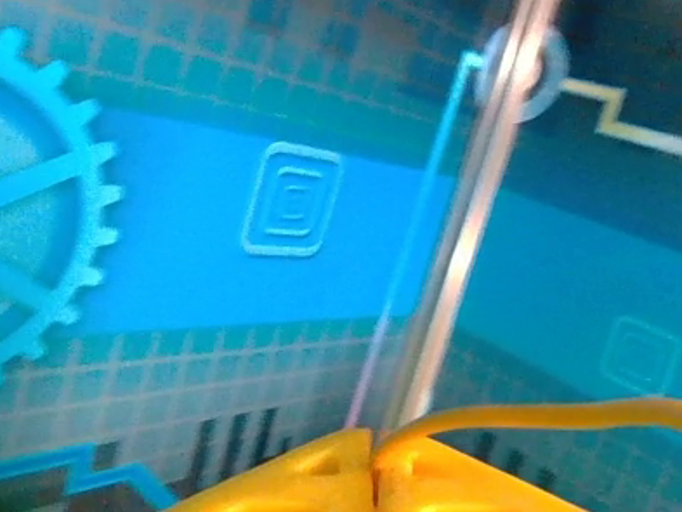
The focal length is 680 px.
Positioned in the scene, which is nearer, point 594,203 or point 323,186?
point 323,186

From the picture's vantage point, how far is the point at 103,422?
61.8 centimetres

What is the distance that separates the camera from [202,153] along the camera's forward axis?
23.00 inches

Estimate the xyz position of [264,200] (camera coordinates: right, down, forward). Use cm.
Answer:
(-7.3, -5.4, 65.2)

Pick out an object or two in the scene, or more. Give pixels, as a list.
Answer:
- yellow cable [677,410]

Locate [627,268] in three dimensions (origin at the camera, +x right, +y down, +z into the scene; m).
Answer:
(0.320, 0.013, 0.743)

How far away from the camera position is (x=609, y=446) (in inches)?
29.86

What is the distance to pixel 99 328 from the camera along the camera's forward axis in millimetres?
579

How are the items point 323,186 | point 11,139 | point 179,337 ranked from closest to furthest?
point 11,139 → point 179,337 → point 323,186

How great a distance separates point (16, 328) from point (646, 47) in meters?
0.682

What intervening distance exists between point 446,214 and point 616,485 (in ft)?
1.219

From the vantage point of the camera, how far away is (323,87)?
649mm

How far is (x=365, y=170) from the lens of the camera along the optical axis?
2.410 ft

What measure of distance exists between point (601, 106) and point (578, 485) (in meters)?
0.439

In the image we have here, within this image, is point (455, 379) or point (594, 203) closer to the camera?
point (594, 203)

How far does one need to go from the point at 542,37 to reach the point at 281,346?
48.2cm

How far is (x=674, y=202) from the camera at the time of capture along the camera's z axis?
70.7cm

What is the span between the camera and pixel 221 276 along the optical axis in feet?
2.130
